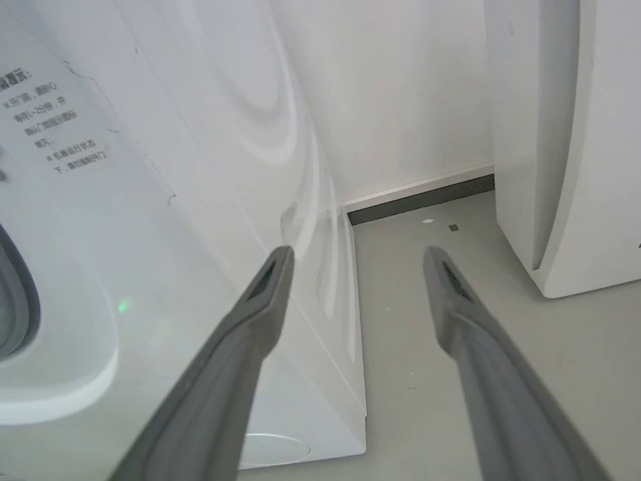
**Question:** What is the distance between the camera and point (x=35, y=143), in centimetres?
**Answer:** 16.2 cm

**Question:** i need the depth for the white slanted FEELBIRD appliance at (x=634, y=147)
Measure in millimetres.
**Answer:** 299 mm

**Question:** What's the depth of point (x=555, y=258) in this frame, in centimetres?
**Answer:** 41.8 cm

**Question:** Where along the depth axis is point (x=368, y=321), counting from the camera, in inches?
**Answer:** 23.2 in

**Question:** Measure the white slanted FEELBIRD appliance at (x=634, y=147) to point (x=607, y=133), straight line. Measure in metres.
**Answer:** 0.040 m

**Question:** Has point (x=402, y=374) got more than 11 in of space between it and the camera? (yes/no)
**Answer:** yes

